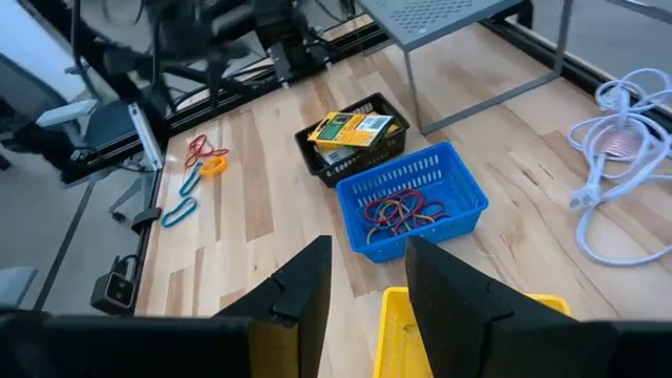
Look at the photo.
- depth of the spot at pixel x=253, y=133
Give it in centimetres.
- 69.5 centimetres
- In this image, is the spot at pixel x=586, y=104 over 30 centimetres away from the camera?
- yes
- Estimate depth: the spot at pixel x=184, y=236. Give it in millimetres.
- 563 millimetres
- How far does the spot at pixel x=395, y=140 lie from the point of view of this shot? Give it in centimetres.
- 49.0 centimetres
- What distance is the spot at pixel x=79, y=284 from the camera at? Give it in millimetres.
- 1767 millimetres
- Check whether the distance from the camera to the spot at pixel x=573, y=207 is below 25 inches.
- yes
